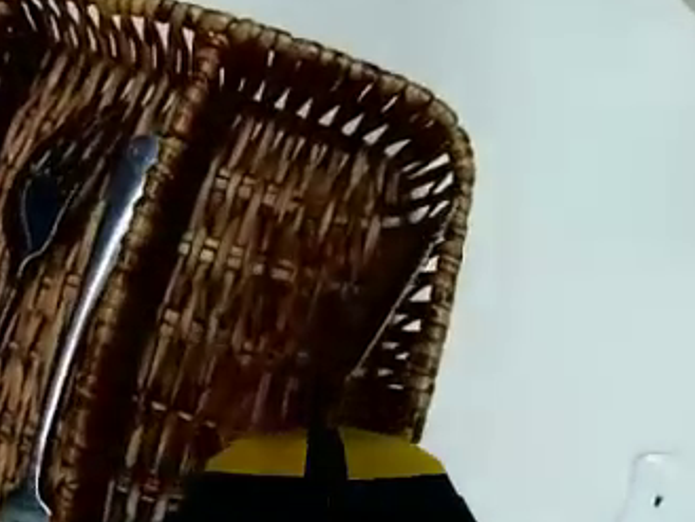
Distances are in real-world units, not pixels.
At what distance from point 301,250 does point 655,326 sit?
0.677 feet

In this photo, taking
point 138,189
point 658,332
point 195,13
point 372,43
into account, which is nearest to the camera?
point 195,13

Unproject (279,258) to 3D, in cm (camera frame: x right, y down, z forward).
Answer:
(-2.3, -0.1, 15.2)

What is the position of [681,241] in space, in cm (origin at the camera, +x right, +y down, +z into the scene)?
(21.7, -0.9, 23.0)

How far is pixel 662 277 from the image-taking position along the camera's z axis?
218 millimetres

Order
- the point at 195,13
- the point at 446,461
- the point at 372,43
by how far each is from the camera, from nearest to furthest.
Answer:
1. the point at 195,13
2. the point at 446,461
3. the point at 372,43

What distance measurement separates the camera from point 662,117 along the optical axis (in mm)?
246

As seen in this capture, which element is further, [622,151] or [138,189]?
[622,151]

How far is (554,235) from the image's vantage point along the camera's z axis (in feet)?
0.641

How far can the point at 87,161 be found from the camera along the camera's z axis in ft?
0.447

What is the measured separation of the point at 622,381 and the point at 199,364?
20.4 cm

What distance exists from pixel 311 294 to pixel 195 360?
0.149 feet

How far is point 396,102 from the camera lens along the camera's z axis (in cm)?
13.1

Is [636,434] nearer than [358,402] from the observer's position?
No

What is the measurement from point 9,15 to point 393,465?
0.180 m

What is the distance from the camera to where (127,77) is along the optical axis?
0.143 metres

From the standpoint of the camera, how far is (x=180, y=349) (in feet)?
0.453

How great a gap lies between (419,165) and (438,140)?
17 millimetres

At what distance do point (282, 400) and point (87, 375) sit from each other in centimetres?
6.7

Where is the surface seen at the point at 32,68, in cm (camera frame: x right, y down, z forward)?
(-12.4, -7.5, 13.2)

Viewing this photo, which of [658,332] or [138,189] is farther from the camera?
[658,332]

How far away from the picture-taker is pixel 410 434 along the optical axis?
11.0 cm

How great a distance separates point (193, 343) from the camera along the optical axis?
0.459ft
